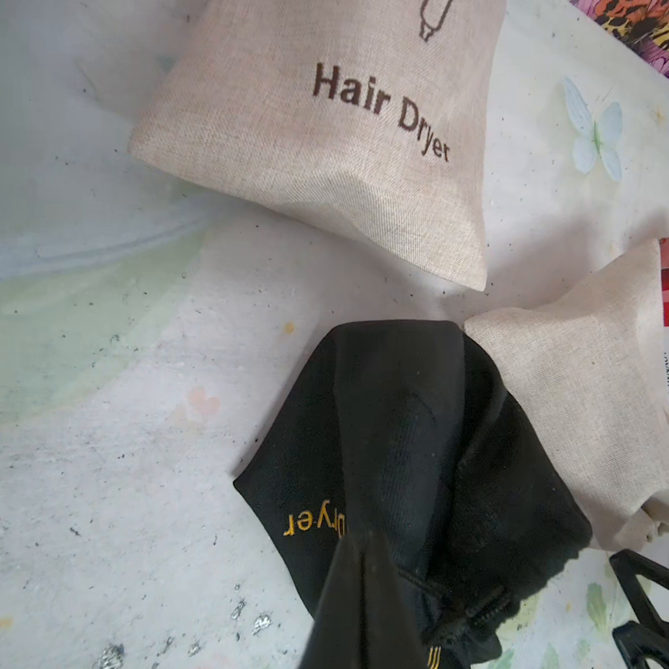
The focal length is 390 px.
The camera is 21.4cm above the table.
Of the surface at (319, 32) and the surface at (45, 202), the surface at (45, 202) is lower.
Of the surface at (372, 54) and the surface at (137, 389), the surface at (137, 389) is lower.
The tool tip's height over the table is 13.1cm.
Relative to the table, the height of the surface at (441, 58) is 7.6cm.
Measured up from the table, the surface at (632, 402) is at 8.3cm.
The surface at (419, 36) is 7.7cm above the table.
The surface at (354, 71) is 7.2cm above the table.
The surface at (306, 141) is 6.3cm above the table.
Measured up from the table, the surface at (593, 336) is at 7.0cm.
